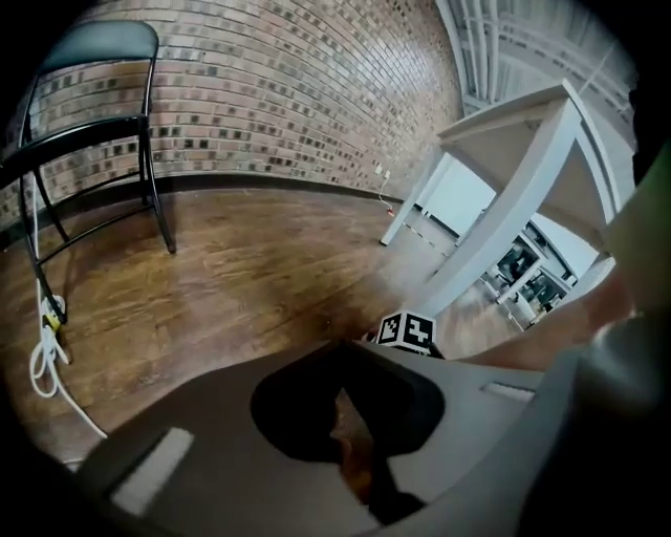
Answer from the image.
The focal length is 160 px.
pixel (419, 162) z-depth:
218.9 centimeters
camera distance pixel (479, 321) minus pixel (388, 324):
60.1 centimeters
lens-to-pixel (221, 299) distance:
37.4 centimeters
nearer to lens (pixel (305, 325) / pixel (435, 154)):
Pixel (305, 325)
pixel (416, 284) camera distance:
85.5 centimeters
